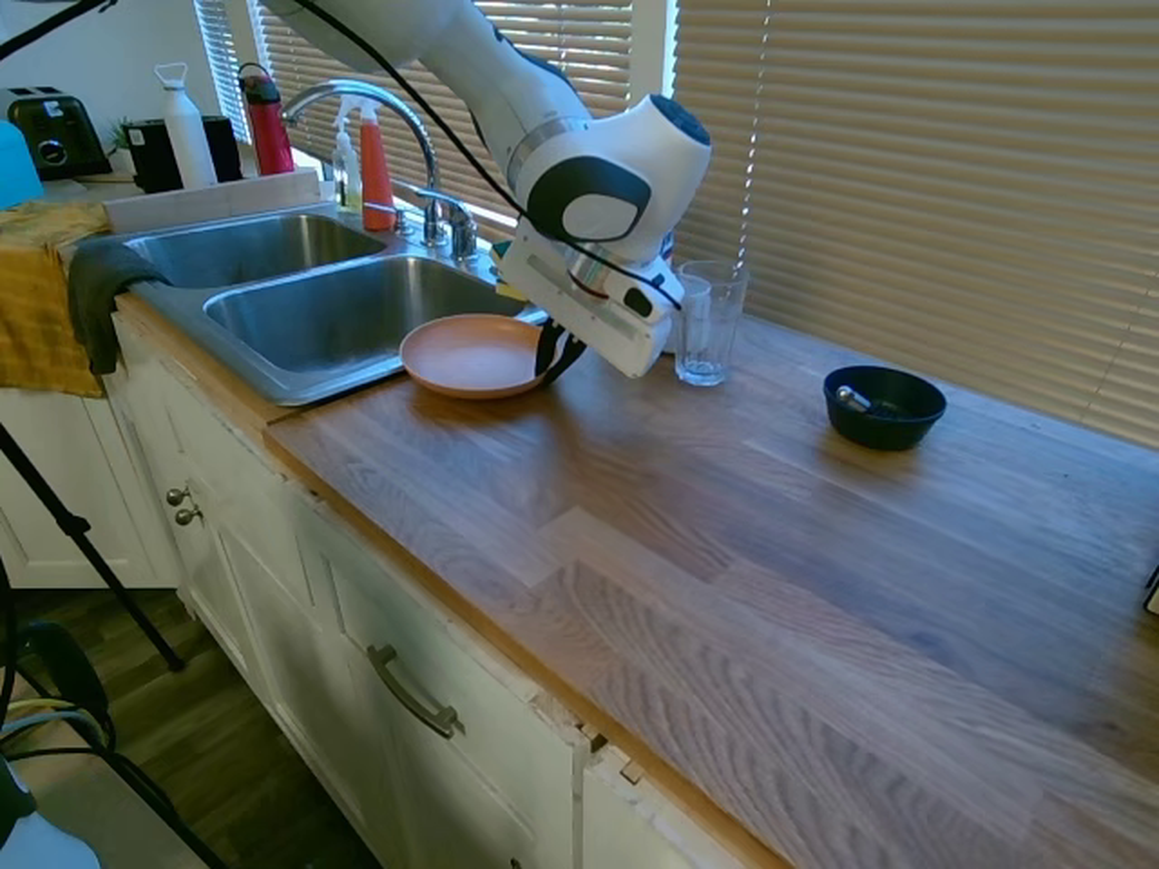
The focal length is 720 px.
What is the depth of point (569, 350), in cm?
79.2
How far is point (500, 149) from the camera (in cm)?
61.4
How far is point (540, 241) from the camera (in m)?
0.733
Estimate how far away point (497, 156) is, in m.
0.624
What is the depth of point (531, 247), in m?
0.741
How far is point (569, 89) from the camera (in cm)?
62.3
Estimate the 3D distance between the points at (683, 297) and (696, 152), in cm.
15.5
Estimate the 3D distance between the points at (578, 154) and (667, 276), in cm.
19.0
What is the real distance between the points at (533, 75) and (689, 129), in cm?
14.2
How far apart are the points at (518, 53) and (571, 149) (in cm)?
11.5
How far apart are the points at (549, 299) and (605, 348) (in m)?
0.080
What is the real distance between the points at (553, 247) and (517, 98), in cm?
15.7
